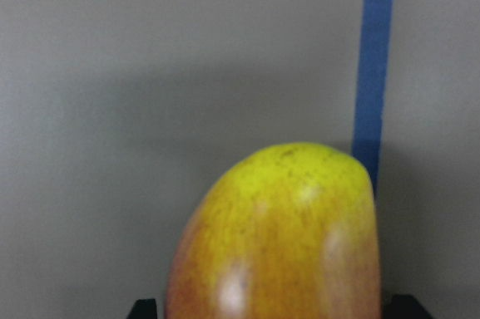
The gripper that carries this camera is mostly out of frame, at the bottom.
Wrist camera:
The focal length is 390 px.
- range to the mango from gripper tips: 2.5 inches.
